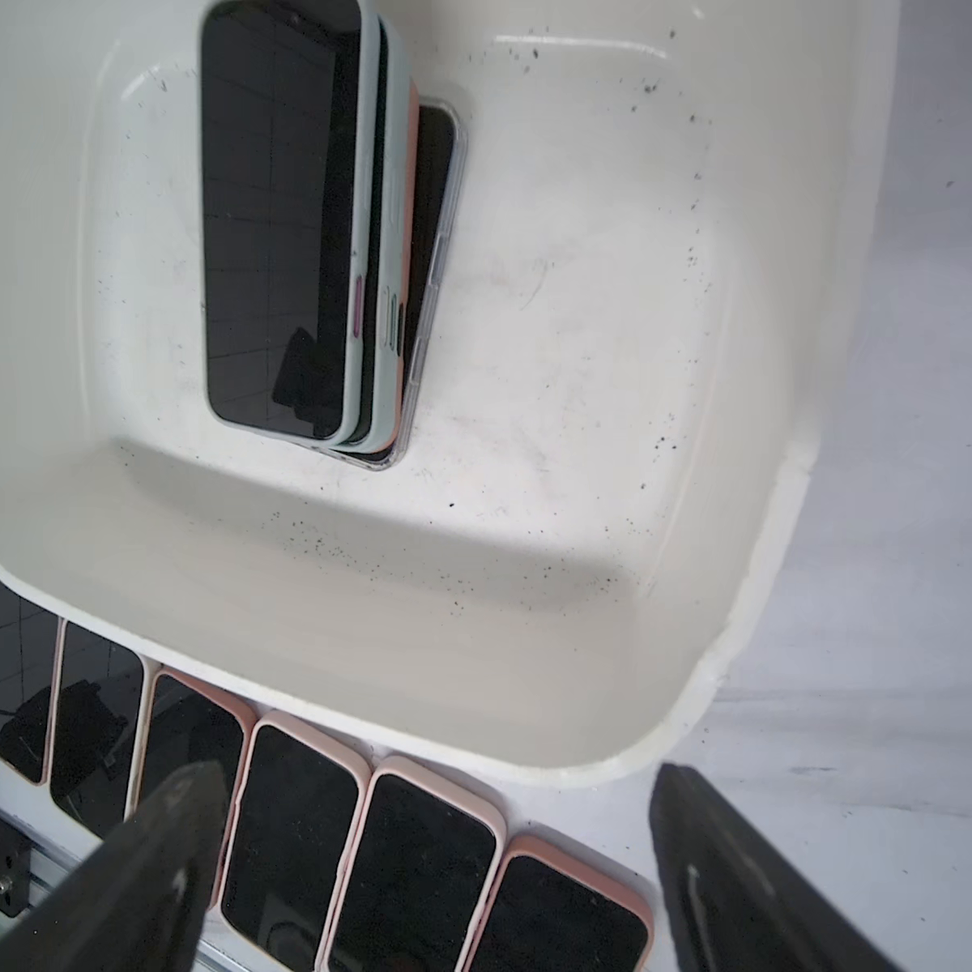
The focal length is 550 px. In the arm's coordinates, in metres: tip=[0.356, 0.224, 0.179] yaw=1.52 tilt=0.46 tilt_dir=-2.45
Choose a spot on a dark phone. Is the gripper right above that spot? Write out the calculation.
Dark phone: at (552, 926)
Where the gripper would land: (556, 558)
Offset right in the image ≈ 0.005 m
Offset up in the image ≈ -0.171 m
Image right, in the arm's axes = (cos(yaw), sin(yaw)) = (cos(1.52), sin(1.52)) = (0.051, 0.999)
Image up, in the arm's axes = (-sin(yaw), cos(yaw)) = (-0.999, 0.051)
Move = offset right · image right + offset up · image up = 0.005 · (0.051, 0.999) + (-0.171) · (-0.999, 0.051) = (0.171, -0.004) m
Goal = tip + move = (0.356, 0.224) + (0.171, -0.004) = (0.527, 0.220) m
Distance to move = √(0.171² + (-0.004)²) = 0.171 m
Lined up (within 0.02 m)? 0.171 ≥ 0.02, so no
